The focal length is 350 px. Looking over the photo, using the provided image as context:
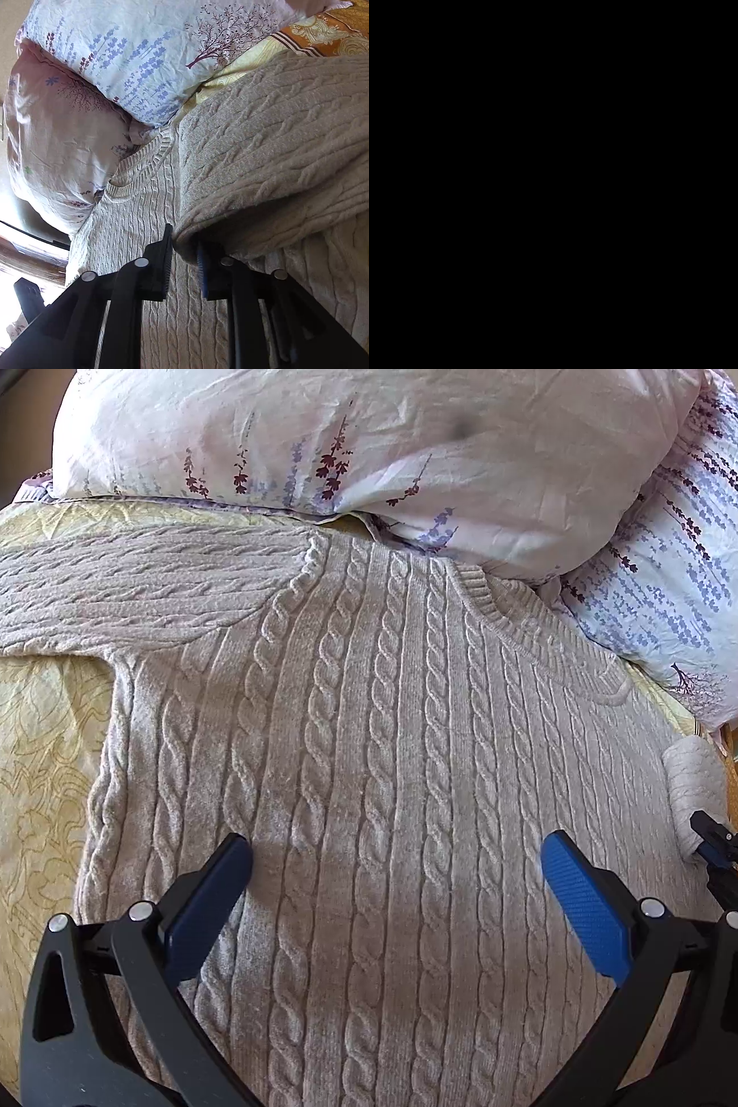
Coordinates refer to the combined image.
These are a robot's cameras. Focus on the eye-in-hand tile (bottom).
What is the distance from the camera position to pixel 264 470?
17.7cm

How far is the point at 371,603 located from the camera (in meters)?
0.19

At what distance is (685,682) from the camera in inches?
11.27

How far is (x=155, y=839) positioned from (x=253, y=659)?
0.283 ft

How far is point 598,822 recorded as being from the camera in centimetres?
17.5

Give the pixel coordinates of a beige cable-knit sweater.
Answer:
(389, 732)

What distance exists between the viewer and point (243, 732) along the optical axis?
12.9 centimetres

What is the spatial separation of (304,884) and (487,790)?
0.10 m

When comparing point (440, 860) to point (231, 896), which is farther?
point (440, 860)

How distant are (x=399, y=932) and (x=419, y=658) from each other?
0.458 feet

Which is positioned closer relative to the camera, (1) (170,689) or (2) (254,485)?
(1) (170,689)

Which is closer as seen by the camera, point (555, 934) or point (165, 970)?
point (165, 970)

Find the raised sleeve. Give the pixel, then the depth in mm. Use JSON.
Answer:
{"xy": [693, 778], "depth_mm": 209}

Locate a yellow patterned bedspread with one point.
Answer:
[9,778]

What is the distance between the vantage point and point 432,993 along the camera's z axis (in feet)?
0.34

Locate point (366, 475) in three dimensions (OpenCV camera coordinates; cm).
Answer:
(-0.6, -17.5, 18.5)

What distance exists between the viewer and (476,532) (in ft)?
0.72

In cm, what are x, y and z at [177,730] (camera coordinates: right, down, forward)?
(-7.1, -0.3, 11.5)

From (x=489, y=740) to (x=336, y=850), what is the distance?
0.10 meters

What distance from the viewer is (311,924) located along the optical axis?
106mm
